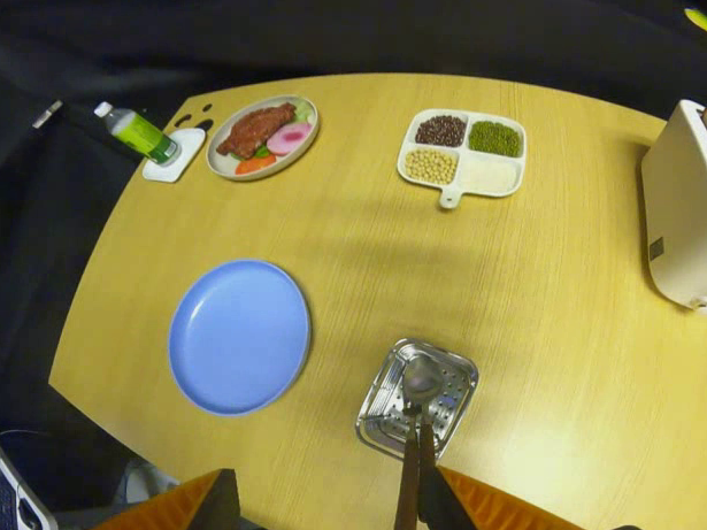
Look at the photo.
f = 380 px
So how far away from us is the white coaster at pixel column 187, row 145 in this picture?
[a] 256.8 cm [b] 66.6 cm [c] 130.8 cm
b
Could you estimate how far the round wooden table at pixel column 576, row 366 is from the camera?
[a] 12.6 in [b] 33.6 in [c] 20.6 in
a
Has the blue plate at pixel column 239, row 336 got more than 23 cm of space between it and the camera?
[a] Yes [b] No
a
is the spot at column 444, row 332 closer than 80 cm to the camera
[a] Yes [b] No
a
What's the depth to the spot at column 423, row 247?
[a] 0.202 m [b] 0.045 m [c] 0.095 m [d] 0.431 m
d
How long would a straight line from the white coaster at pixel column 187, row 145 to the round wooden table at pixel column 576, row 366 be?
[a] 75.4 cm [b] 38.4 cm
a
